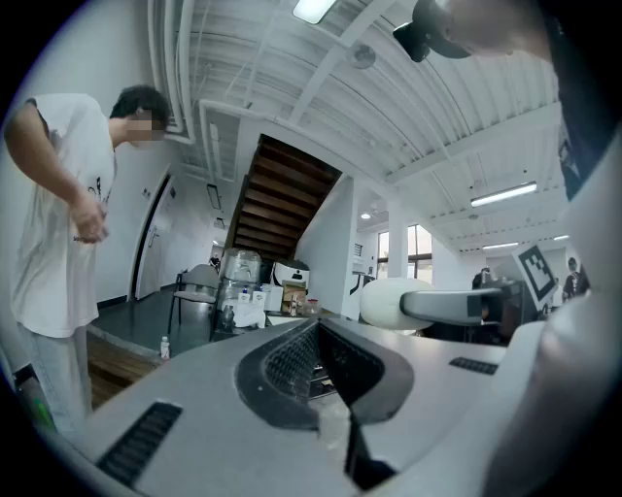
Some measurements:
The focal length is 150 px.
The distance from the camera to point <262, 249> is 10 ft.
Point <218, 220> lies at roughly 14 ft from the camera.
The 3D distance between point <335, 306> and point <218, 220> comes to 15 ft.
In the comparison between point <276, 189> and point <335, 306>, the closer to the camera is point <335, 306>.
